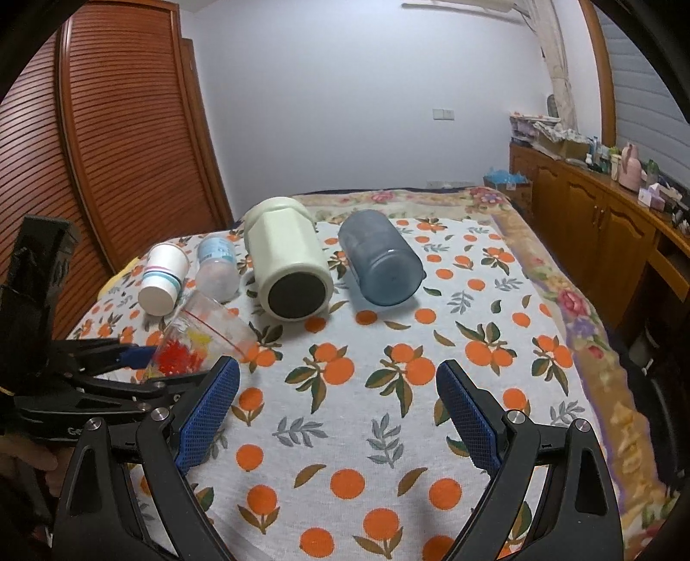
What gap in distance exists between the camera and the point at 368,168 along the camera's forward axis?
6.589ft

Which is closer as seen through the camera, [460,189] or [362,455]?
[362,455]

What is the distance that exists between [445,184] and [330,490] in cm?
228.8

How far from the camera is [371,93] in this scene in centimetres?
162.0

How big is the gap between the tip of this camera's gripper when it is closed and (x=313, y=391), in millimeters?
79

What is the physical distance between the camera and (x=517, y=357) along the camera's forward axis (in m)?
0.182

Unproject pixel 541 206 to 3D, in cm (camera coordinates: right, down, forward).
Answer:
(137.1, -53.3, 133.8)

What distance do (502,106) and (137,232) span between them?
8.276ft

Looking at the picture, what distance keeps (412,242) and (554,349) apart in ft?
0.771

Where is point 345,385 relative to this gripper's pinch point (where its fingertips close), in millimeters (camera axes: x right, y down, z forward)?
(5, 39, 64)

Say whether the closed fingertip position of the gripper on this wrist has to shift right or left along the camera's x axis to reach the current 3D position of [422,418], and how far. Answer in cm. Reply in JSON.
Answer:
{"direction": "right", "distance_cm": 5.7}

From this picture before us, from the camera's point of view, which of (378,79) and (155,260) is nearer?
(155,260)

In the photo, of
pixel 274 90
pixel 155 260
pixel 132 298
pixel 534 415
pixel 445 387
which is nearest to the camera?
pixel 445 387

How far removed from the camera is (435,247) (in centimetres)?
33.8

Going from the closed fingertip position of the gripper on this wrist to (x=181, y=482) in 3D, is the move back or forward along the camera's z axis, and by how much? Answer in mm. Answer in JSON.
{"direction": "back", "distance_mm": 86}

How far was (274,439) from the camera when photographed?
6.32 inches

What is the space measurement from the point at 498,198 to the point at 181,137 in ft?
5.153

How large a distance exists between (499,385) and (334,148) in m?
2.136

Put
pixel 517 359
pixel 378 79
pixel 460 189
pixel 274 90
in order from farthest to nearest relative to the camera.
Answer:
pixel 274 90 → pixel 378 79 → pixel 460 189 → pixel 517 359

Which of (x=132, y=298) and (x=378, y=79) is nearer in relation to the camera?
(x=132, y=298)

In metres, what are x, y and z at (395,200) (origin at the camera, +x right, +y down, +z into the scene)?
(0.286, -0.419, 1.240)

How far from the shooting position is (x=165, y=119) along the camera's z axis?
0.841 metres

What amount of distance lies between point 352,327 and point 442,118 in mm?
2107

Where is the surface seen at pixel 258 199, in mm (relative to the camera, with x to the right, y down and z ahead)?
(-734, -804, 2290)

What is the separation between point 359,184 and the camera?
2102 mm

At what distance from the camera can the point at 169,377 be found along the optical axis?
12.7cm

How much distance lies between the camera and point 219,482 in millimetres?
132
